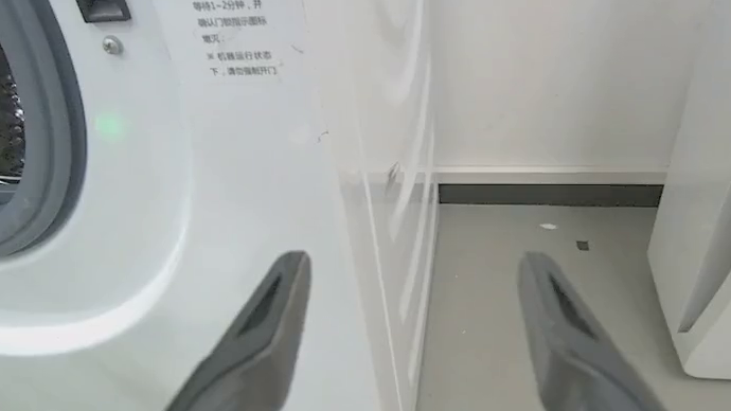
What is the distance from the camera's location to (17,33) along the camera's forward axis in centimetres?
26.3

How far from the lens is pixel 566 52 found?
706 mm

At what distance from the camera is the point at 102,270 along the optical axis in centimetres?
36.7

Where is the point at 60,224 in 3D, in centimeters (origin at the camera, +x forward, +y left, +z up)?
(35.1, 19.6, -1.2)

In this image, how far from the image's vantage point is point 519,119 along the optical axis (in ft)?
2.550

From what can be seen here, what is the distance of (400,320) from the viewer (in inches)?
17.87

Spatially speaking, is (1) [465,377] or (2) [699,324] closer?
(2) [699,324]

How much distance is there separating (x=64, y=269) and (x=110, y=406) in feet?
0.466

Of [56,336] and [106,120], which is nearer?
[106,120]

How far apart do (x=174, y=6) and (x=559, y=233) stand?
2.291ft

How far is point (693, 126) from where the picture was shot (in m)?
0.526

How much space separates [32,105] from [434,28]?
54.7 cm

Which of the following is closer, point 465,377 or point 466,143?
point 465,377

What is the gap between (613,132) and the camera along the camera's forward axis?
2.474 ft

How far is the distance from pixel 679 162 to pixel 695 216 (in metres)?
0.077

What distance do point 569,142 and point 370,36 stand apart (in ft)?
1.765

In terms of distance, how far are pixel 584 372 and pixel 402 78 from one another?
0.413m

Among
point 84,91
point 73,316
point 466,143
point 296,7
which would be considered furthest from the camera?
point 466,143

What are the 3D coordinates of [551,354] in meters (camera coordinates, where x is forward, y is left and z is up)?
(0.083, -0.031, -0.025)

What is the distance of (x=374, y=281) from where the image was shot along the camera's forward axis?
340 millimetres

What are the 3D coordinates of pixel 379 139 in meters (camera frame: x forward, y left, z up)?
(0.362, -0.010, 0.045)

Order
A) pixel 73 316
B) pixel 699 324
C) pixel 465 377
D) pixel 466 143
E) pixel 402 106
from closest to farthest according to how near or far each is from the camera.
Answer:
pixel 73 316
pixel 402 106
pixel 699 324
pixel 465 377
pixel 466 143

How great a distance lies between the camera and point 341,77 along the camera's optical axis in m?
0.264
